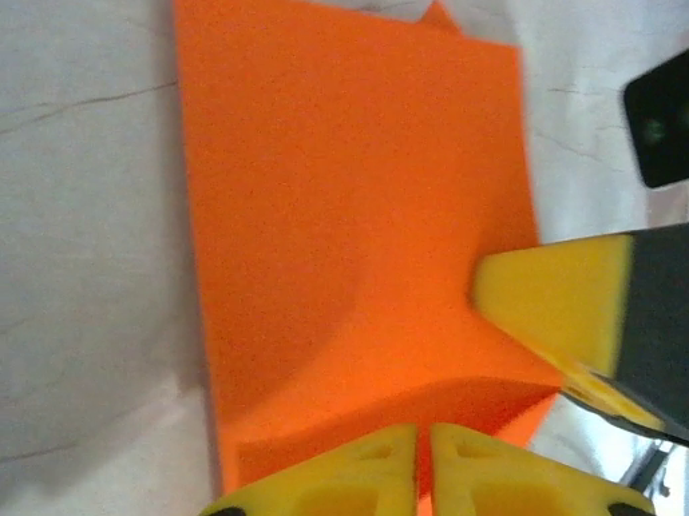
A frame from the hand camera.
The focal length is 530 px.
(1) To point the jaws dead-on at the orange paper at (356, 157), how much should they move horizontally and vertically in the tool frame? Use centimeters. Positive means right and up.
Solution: [-1, 4]
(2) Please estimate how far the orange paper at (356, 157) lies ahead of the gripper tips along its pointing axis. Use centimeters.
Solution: 5
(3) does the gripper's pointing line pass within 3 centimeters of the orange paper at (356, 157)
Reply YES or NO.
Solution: NO
